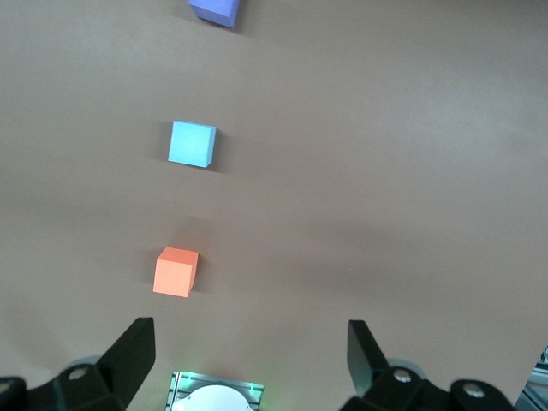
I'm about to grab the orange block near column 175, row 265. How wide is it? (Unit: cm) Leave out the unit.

6.5

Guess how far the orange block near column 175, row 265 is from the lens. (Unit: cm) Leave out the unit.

56.7

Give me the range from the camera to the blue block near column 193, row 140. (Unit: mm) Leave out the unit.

513

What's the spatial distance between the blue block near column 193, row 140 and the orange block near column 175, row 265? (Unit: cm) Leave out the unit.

21.3

